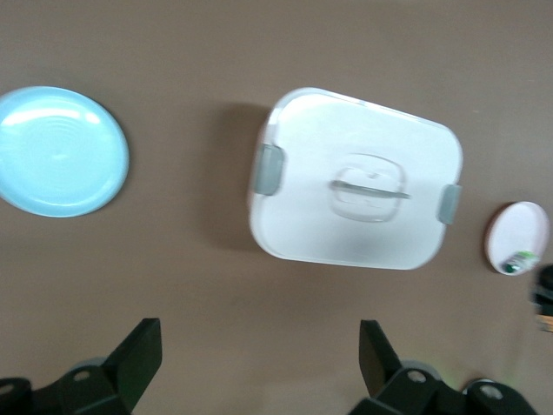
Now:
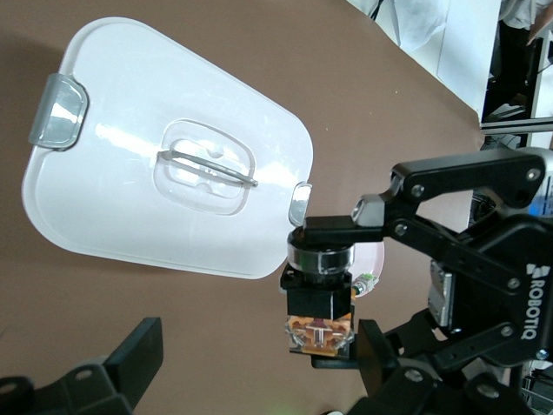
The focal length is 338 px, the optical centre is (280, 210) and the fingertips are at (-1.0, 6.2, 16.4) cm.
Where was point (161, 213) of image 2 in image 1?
[334, 226]
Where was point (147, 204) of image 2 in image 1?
[324, 221]
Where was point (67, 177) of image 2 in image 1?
[276, 211]
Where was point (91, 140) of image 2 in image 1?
[289, 184]
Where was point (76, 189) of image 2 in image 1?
[281, 218]
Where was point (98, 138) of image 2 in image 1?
[293, 181]
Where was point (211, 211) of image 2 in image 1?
[371, 220]
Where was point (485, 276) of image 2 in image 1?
out of view
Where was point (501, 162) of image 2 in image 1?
out of view
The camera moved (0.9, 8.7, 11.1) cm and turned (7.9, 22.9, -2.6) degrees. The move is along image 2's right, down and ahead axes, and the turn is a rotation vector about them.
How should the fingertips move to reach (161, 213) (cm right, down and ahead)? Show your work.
Match in image 1: (334, 226)
Lens distortion: small
With the camera's turn undone = (334, 226) rotated by (-7.9, -22.9, 2.6) degrees = (194, 274)
Shift in y = 274 - 213 = 61 px
Pixels from centre = 274 - 210 = 64 px
Depth = (focal length * move down - pixels from centre * move ahead) / shift = (338 * 8.7 - 64 * 11.1) / 61 = (2940.6 - 710.4) / 61 = 2230.2 / 61 = 36.6 cm
Right of the camera = (x - centre x) * depth / focal length = (161 - 280) * 36.6 / 338 = -12.9 cm
Down from the camera = (y - centre y) * depth / focal length = (213 - 210) * 36.6 / 338 = 0.3 cm
Offset = (right, down, depth) - fingertips = (-12.9, 0.3, 36.6) - (-1.0, 6.2, 16.4) = (-11.9, -5.9, 20.2) cm
Between the fingers? no
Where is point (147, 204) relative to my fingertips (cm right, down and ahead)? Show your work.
Match in image 1: (324, 221)
Lens distortion: small
With the camera's turn undone = (324, 221) rotated by (-7.9, -22.9, 2.6) degrees = (184, 269)
Shift in y = 269 - 204 = 65 px
Pixels from centre = 269 - 210 = 59 px
Depth = (focal length * move down - pixels from centre * move ahead) / shift = (338 * 8.7 - 59 * 11.1) / 65 = (2940.6 - 654.9) / 65 = 2285.7 / 65 = 35.2 cm
Right of the camera = (x - centre x) * depth / focal length = (147 - 280) * 35.2 / 338 = -13.9 cm
Down from the camera = (y - centre y) * depth / focal length = (204 - 210) * 35.2 / 338 = -0.6 cm
Offset = (right, down, depth) - fingertips = (-13.9, -0.6, 35.2) - (-1.0, 6.2, 16.4) = (-12.9, -6.8, 18.8) cm
Between the fingers? no
